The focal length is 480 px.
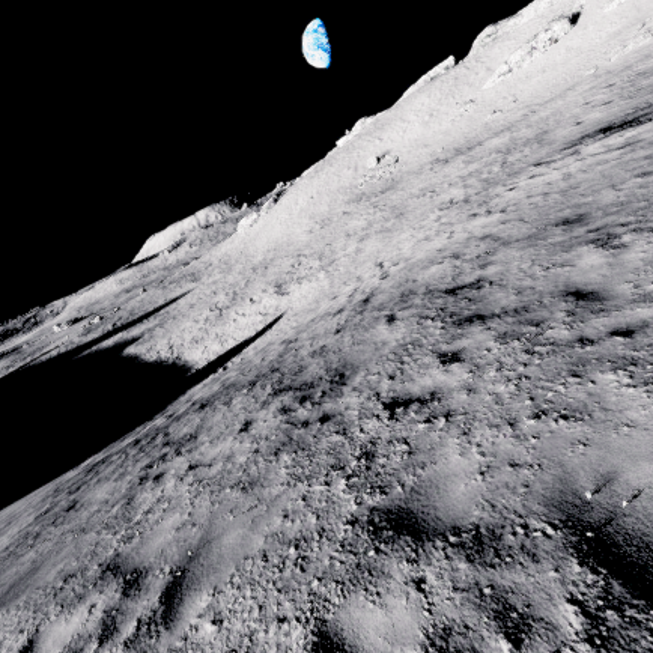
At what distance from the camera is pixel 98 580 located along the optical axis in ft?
21.2

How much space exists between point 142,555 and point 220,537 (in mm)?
1308

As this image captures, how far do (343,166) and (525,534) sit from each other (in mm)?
76482

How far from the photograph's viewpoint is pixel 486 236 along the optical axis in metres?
12.8

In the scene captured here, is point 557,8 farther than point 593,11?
Yes

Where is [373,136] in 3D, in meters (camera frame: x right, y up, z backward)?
(7.82, 31.04, -75.15)

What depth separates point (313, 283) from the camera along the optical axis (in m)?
40.0

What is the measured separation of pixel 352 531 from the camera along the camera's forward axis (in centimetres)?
445

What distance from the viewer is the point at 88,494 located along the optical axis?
11.4m

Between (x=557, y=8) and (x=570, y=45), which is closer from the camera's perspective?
(x=570, y=45)

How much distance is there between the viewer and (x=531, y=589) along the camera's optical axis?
2998 mm

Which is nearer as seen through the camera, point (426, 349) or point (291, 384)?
point (426, 349)

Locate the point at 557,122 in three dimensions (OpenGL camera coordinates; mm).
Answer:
(16776, 14842, -32354)

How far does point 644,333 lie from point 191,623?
16.6 ft

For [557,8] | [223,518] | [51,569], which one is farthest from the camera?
[557,8]

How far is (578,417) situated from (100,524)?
787 centimetres

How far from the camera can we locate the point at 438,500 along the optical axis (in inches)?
164

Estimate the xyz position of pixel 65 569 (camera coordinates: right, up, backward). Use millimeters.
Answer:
(-3615, -3358, -7471)

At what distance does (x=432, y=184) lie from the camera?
1637 inches

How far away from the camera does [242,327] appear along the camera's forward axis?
43201 millimetres

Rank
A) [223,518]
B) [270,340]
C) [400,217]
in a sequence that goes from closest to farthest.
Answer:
1. [223,518]
2. [270,340]
3. [400,217]

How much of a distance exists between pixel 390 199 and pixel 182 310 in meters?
35.0

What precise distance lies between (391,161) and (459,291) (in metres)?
58.9
